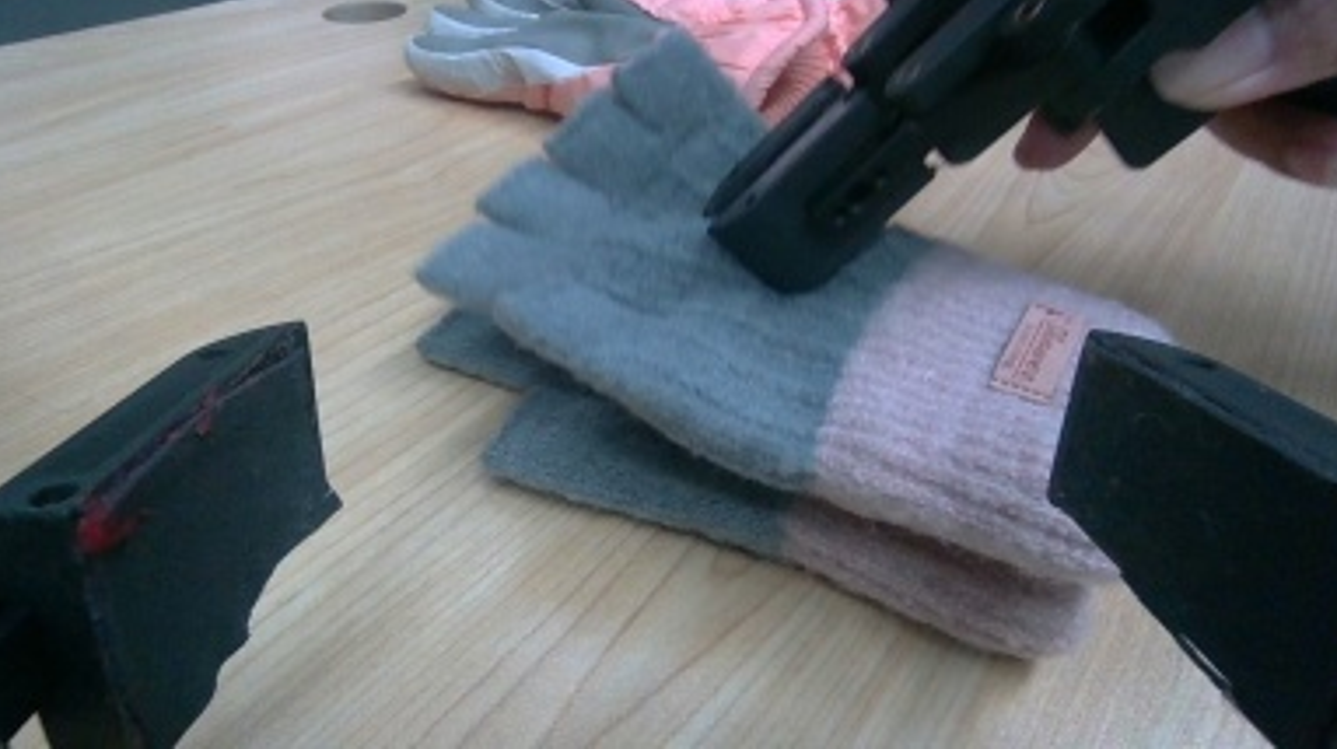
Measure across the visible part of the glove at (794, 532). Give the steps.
Physical size ≈ 11.5 cm
Endpoints: (519, 410), (1059, 650)
Size in pixels = √((1059 − 519)² + (650 − 410)²) = 591 px
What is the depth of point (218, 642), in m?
0.073
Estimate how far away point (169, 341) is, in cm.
20.5
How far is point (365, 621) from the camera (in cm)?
14.1
